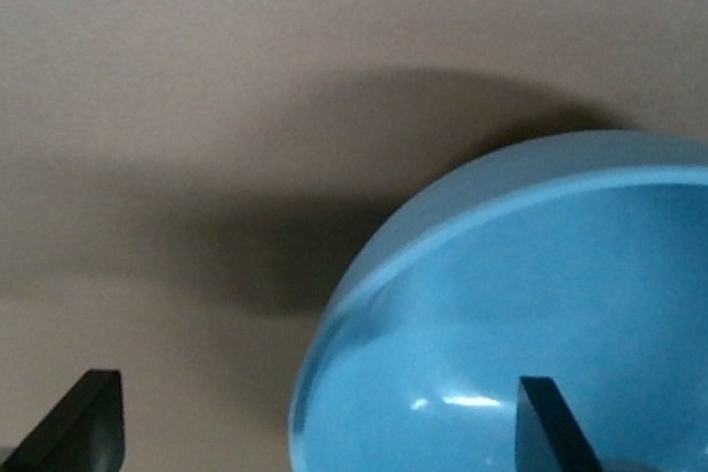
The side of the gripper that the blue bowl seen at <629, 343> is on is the right.
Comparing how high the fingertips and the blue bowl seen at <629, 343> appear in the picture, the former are lower.
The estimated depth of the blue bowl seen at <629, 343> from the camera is 192 mm.
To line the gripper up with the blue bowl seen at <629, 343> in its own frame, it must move 7 mm up.
